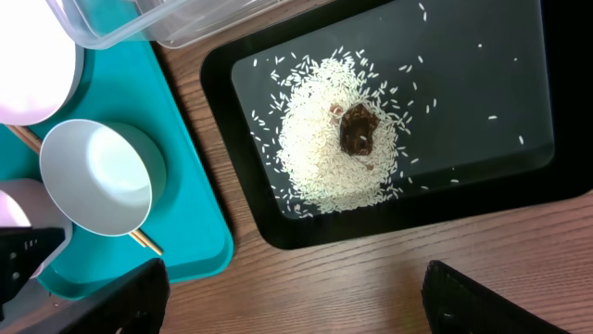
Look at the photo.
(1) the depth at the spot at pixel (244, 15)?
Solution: Roughly 24.9 cm
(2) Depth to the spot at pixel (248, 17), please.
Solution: Roughly 25.1 cm
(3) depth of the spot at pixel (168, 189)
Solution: Roughly 33.2 cm
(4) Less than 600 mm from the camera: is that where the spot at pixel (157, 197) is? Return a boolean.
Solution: True
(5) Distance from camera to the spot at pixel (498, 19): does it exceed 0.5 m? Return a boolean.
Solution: False
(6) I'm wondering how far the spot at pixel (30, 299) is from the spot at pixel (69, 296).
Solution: Roughly 5.8 cm
